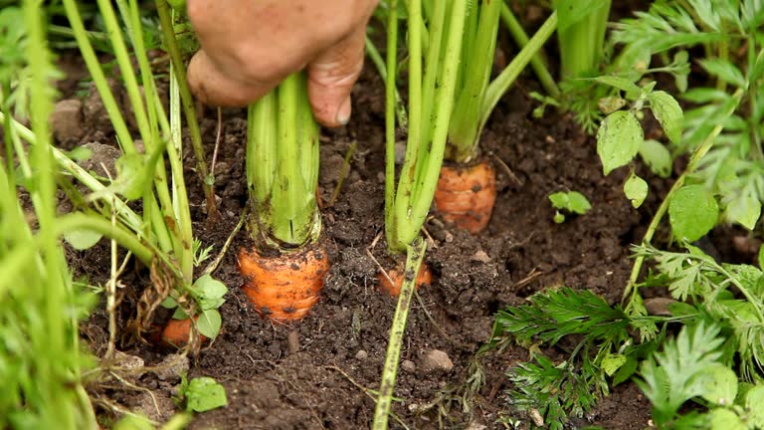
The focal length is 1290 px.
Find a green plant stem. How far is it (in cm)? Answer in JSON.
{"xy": [668, 198], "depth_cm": 67.8}
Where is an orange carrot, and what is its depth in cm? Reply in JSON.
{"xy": [284, 282], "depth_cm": 62.6}
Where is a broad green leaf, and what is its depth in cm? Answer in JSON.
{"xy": [618, 139], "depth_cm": 61.8}
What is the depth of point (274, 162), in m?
0.61
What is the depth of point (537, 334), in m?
0.65
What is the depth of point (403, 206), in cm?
62.6
